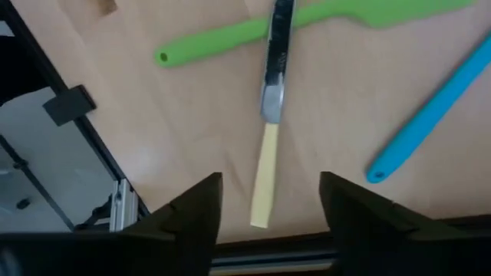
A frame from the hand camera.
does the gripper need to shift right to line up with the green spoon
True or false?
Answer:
True
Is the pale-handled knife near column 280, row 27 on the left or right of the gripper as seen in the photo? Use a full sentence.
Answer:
The lateral correction needed for the pale-handled knife near column 280, row 27 is to the right.
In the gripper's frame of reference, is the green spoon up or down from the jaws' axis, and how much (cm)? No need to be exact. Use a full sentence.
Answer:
Aligning the fingers with the green spoon, as seen in the wrist camera, takes a vertical move of 8 cm up.
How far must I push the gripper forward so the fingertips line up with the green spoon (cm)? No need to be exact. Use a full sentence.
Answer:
In the gripper's forward direction, the gap from the tips to the green spoon measures 7 cm.
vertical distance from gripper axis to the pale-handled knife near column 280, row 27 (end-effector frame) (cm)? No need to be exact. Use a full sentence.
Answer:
In tool coordinates, the vertical delta from the gripper's pointing axis to the pale-handled knife near column 280, row 27 is 7 cm up.
